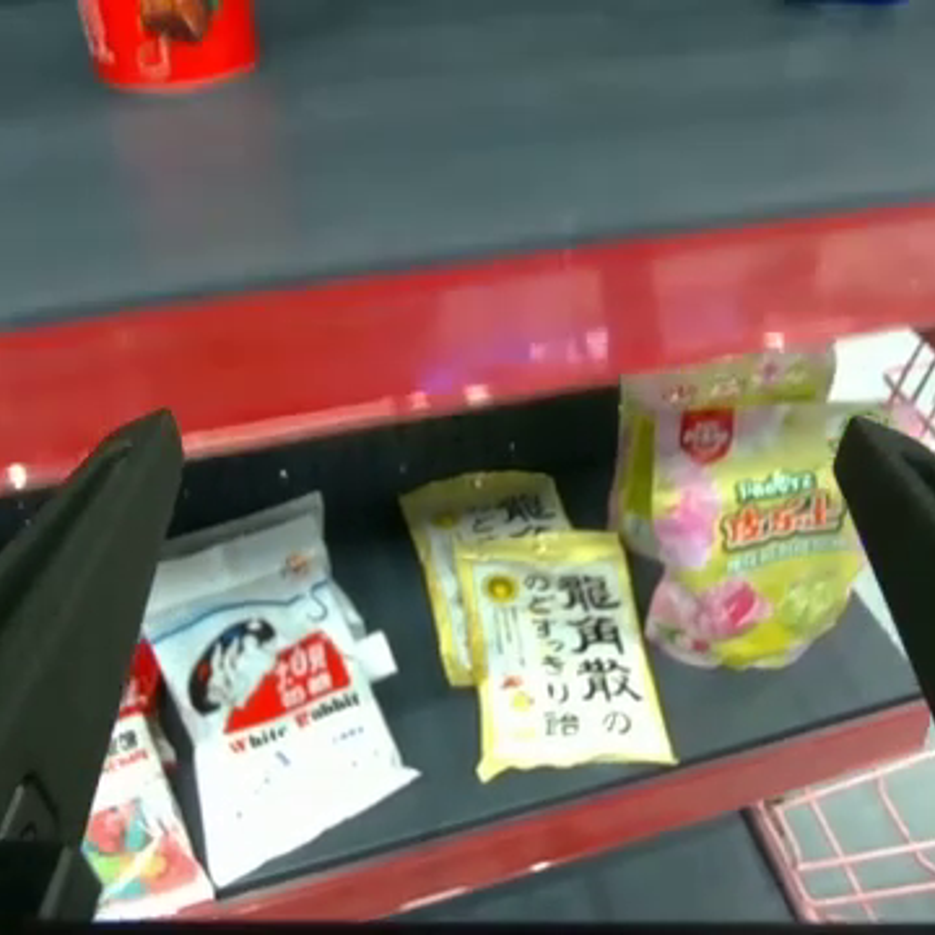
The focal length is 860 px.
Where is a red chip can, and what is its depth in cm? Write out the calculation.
Pixel: (167, 42)
Opposite edges: (89, 46), (255, 46)
Apparent size = 255 − 89 = 166 px
Actual size ≈ 6.4 cm
Distance = focal length × actual size ÷ apparent size = 860 × 6.4 ÷ 166 = 33.2 cm
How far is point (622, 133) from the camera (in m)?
0.302
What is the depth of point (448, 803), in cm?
55.3
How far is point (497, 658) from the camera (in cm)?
59.7
